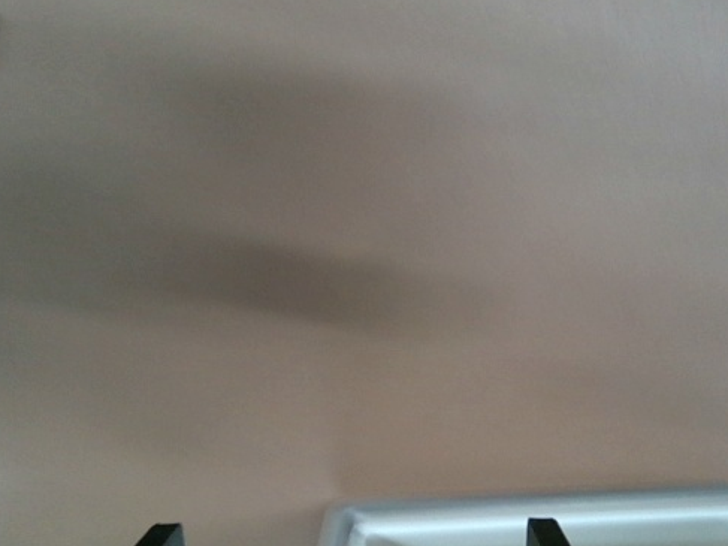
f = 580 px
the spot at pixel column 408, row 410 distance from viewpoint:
36 cm
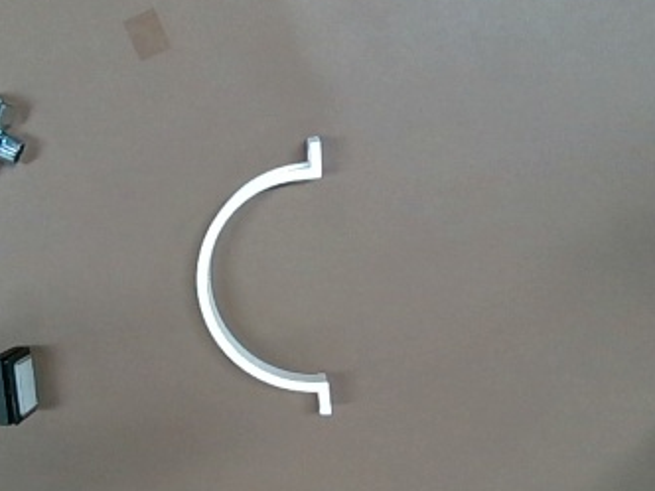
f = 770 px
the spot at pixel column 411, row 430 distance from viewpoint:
58 cm
